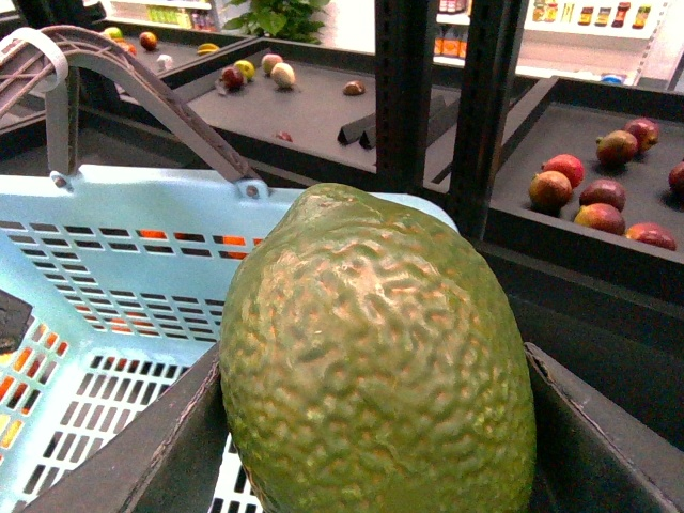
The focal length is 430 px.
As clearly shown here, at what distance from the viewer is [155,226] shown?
29.6 cm

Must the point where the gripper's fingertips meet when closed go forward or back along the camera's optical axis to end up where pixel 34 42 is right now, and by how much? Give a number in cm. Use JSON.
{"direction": "forward", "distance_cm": 8.8}

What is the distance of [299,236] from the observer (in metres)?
0.077

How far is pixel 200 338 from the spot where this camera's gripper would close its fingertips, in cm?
33.6

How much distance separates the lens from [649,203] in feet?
2.753

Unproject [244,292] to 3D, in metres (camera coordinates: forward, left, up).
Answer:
(0.076, 0.017, -0.006)

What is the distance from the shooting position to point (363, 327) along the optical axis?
2.52 inches

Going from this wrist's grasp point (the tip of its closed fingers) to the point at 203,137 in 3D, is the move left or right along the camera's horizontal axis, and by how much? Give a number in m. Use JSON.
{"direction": "left", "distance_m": 0.085}

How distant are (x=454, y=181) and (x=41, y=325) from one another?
22.99 inches

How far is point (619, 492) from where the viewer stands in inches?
2.58

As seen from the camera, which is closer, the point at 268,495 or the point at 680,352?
the point at 268,495

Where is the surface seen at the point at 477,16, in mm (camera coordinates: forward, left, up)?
(535, -172, 311)

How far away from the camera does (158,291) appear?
35.3 cm

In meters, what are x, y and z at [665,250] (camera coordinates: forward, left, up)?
(0.650, -0.499, 0.017)

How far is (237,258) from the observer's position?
1.008ft

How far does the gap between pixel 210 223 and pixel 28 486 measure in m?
0.273

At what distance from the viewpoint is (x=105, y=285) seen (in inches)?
14.09

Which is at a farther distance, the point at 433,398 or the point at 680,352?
the point at 680,352

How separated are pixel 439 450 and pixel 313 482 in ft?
0.064

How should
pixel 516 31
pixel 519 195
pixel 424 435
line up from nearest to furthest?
pixel 424 435 < pixel 516 31 < pixel 519 195

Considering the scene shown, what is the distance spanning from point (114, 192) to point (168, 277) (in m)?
0.082

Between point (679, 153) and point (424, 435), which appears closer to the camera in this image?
point (424, 435)

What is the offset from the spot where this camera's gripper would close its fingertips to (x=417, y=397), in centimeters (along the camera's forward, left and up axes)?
(-3.8, -0.3, 0.2)

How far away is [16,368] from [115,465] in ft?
1.325

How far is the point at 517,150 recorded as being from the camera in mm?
1036

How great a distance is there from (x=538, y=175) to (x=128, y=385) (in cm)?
78.9

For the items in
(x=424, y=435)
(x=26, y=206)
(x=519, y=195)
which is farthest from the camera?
(x=519, y=195)
